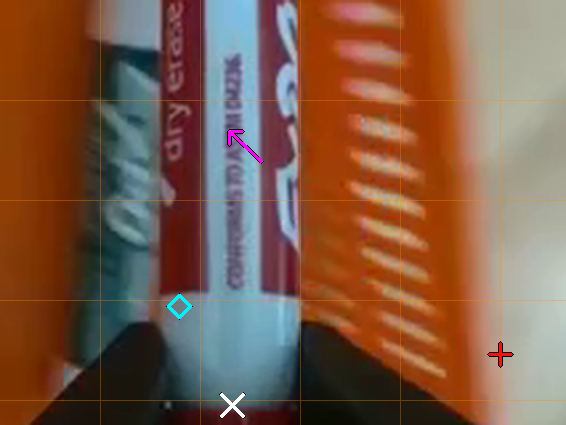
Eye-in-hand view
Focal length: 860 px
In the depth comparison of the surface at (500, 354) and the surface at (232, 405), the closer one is the surface at (232, 405).
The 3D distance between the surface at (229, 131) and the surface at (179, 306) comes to 2.0 cm.
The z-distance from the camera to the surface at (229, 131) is 9.3 cm.
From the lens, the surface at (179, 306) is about 9.2 cm away.
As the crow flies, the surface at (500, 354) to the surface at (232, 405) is 17.5 cm.
